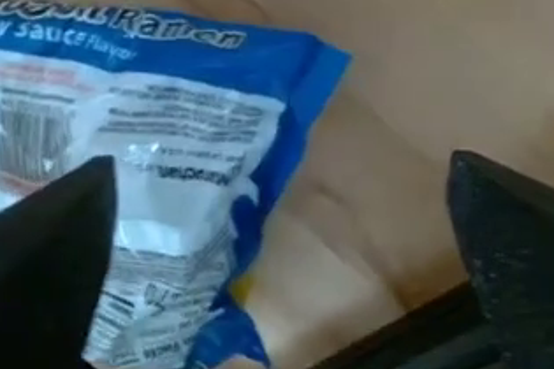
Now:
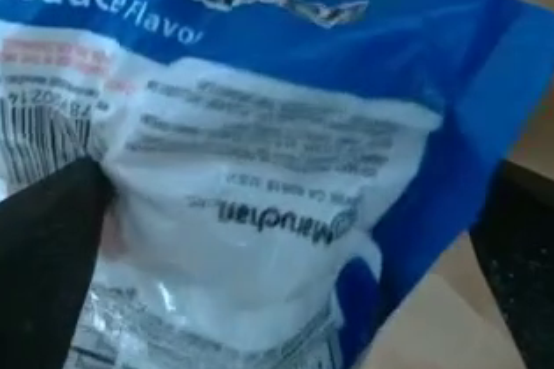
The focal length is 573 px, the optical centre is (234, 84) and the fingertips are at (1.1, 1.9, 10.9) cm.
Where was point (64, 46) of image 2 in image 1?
[40, 68]
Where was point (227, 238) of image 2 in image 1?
[163, 187]
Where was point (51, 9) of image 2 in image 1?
[35, 43]
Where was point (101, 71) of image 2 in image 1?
[67, 83]
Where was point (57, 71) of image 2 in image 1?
[36, 84]
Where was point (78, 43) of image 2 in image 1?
[49, 66]
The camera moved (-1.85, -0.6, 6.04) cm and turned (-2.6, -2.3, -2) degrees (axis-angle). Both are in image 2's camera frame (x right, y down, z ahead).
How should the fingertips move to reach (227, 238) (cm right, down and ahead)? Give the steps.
Match in image 1: (163, 187)
Lens distortion: small
Corrected for the turn = (163, 187) rotated by (2.6, 2.3, 2) degrees = (184, 158)
Parallax in y = 158 - 238 = -80 px
Pixels from centre = 158 - 84 = 74 px
Depth = (focal length × move down - pixels from centre × move ahead) / parallax = (573 × (-0.6) - 74 × 6.04) / (-80) = (-343.8 - 446.96) / (-80) = -790.76 / (-80) = 9.9 cm
Right of the camera = (x - centre x) × depth / focal length = (227 - 234) × 9.9 / 573 = -0.1 cm
Down from the camera = (y - centre y) × depth / focal length = (238 - 84) × 9.9 / 573 = 2.7 cm
From the fingertips = (right, down, depth) - fingertips = (-0.1, 2.7, 9.9) - (1.1, 1.9, 10.9) = (-1.2, 0.8, -1.0) cm
Between the fingers? yes
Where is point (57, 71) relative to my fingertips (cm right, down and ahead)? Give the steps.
Match in image 1: (36, 84)
Lens distortion: small, but the point shifts too little to triangulate reliably
Depth ≈ 9.8 cm
Right of the camera = (x - centre x) × depth / focal length = (57 - 234) × 9.8 / 573 = -3.0 cm
Down from the camera = (y - centre y) × depth / focal length = (71 - 84) × 9.8 / 573 = -0.2 cm
From the fingertips = (right, down, depth) - fingertips = (-3.0, -0.2, 9.8) - (1.1, 1.9, 10.9) = (-4.1, -2.1, -1.1) cm
Between the fingers? no
